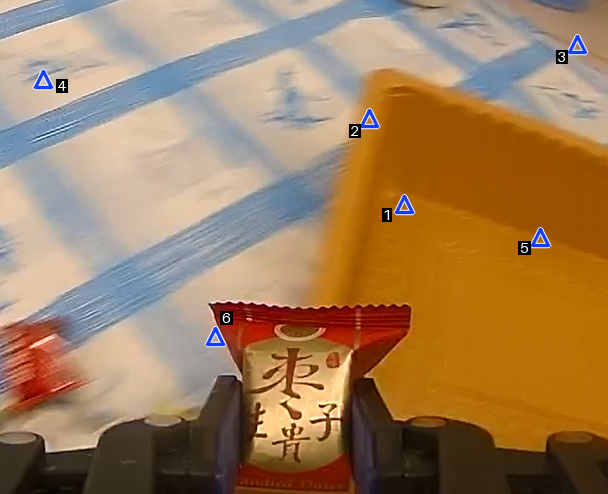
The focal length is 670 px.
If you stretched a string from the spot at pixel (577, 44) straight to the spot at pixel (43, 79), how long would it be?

Approx. 48.4 centimetres

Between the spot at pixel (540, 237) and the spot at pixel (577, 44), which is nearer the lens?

The spot at pixel (540, 237)

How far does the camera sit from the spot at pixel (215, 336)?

Approx. 31.2 centimetres

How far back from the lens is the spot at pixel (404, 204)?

Approx. 39.3 centimetres

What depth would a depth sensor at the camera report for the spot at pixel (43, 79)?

Approx. 39.7 centimetres

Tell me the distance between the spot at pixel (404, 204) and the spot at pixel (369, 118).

Approx. 7.4 centimetres

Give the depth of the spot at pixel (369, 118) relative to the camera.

Approx. 33.6 centimetres

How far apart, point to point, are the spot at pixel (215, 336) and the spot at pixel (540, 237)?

Approx. 21.5 centimetres

